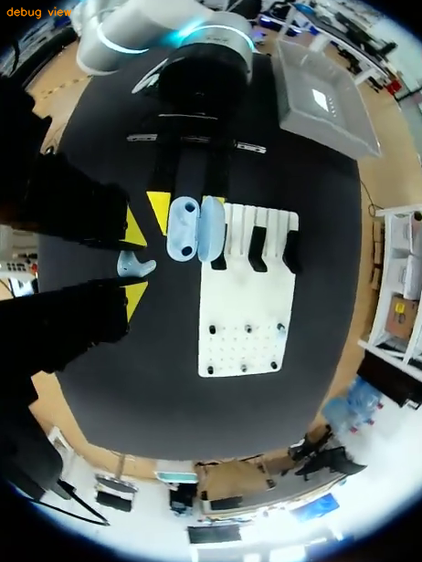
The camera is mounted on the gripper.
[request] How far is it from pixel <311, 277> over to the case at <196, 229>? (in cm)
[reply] 26.8 centimetres
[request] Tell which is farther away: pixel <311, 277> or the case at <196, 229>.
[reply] pixel <311, 277>
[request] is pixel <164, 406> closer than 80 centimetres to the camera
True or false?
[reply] true
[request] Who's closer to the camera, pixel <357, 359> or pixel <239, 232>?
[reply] pixel <239, 232>
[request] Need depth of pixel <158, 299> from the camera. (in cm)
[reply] 29.7 centimetres
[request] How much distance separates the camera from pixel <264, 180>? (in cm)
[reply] 28.6 centimetres
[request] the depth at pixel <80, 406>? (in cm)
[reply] 31.5 centimetres
